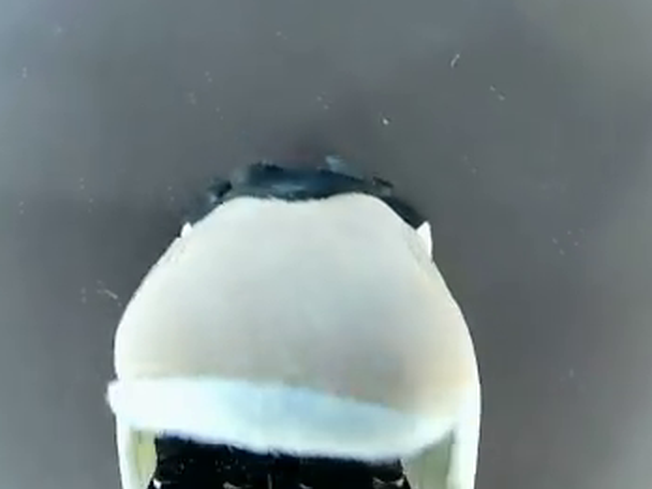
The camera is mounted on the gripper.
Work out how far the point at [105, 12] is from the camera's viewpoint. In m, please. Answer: 0.141 metres
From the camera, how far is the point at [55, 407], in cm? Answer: 15.9 centimetres
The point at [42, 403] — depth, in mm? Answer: 159 millimetres
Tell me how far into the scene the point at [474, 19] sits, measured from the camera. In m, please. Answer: 0.147 metres
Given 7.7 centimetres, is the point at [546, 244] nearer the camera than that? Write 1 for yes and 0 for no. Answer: 0
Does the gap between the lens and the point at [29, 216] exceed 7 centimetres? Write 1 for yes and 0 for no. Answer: 1
